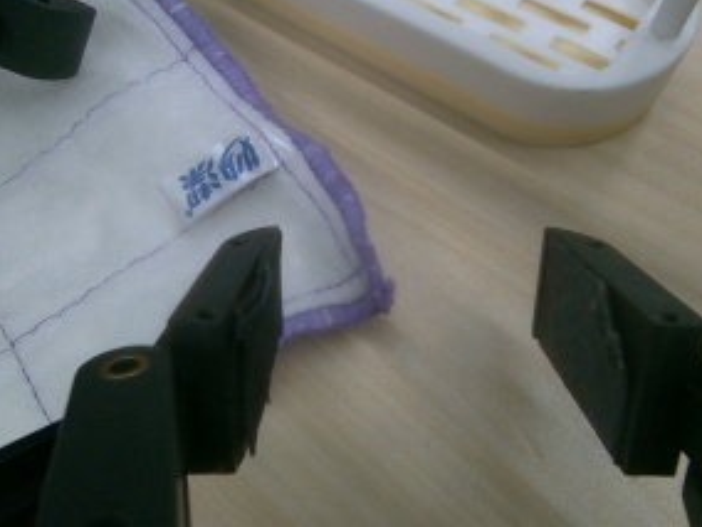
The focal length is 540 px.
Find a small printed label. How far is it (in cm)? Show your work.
Location: (243, 162)
Opposite edges: (173, 204), (266, 143)
Span in pixels = √((266 − 173)² + (204 − 143)²) = 111 px
Actual span ≈ 2.8 cm
Distance = focal length × actual span / span in pixels = 540 × 2.8 / 111 = 13.6 cm
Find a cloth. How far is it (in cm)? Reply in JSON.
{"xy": [43, 204], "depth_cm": 15.1}
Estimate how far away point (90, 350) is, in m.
0.13
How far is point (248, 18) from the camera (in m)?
0.18
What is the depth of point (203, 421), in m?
0.07
